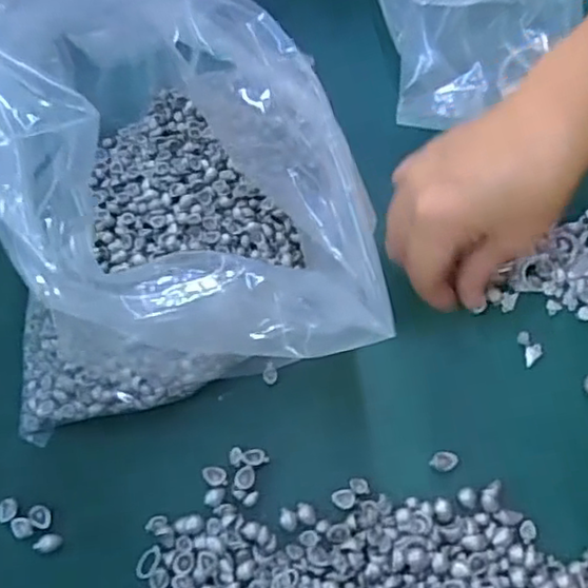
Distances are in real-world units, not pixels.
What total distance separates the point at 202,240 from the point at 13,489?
0.175 metres

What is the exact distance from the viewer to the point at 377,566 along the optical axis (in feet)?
1.185

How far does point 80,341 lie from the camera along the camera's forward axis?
381 millimetres

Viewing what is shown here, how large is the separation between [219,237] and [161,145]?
76mm

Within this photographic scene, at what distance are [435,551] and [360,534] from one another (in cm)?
3.9

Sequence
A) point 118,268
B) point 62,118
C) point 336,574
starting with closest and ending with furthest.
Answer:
point 62,118 → point 336,574 → point 118,268

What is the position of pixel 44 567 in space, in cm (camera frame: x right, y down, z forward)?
(-13.4, 14.7, 37.5)

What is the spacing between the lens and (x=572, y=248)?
42.2 centimetres

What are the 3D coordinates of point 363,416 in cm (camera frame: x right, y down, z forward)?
(3.9, 6.9, 39.6)

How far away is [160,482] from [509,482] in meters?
0.192

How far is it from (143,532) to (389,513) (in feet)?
0.437

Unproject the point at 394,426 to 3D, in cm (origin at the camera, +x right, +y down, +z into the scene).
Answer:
(5.6, 7.4, 39.3)

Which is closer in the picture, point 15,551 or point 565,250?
point 15,551

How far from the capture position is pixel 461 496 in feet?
1.247

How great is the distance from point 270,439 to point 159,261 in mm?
120

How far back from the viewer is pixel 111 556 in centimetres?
37.7

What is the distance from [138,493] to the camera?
0.389 metres

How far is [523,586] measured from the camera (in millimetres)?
359

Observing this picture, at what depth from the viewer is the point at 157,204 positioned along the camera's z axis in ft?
1.360

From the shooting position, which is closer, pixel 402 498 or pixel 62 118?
pixel 62 118

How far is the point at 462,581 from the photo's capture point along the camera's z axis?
1.161 feet

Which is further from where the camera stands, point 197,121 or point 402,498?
point 197,121

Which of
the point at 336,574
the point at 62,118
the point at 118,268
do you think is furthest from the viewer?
the point at 118,268
